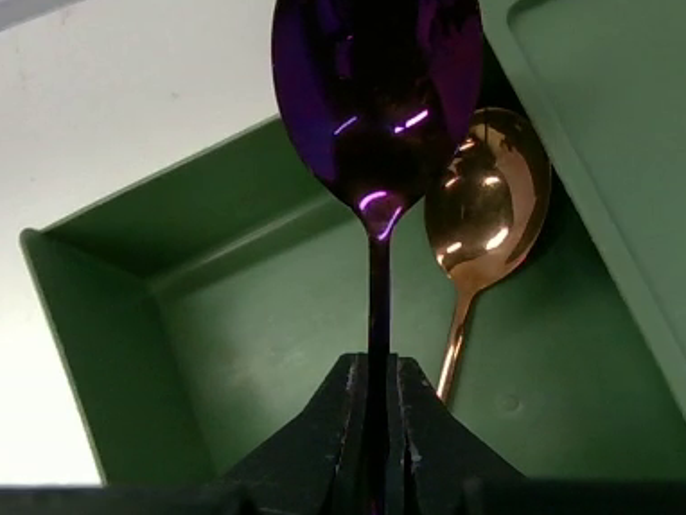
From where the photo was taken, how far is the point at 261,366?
240mm

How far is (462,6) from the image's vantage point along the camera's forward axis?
0.126 m

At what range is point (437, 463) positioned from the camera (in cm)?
8.6

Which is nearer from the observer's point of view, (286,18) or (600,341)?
(286,18)

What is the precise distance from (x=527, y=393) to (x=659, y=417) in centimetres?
3.8

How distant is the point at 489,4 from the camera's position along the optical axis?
17.5 cm

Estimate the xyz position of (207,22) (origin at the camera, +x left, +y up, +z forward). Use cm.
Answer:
(8.4, 14.6, 44.7)

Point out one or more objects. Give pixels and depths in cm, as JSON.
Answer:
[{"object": "copper spoon", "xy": [489, 214], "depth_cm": 20.0}, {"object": "green drawer", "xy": [241, 332], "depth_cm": 24.5}, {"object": "held purple spoon", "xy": [378, 61], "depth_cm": 12.6}]

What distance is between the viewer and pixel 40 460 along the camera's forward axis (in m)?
0.383

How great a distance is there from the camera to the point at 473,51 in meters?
0.129

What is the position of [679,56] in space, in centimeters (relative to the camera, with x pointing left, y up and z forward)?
(-8.0, 4.8, 16.5)

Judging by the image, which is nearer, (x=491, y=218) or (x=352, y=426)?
(x=352, y=426)

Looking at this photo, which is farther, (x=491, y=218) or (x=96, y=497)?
(x=491, y=218)

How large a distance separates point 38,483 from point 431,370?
0.266 metres

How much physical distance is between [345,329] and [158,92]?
26.3 centimetres

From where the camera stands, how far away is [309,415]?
0.349 feet

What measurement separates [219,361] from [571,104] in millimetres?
143

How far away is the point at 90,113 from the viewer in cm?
44.1
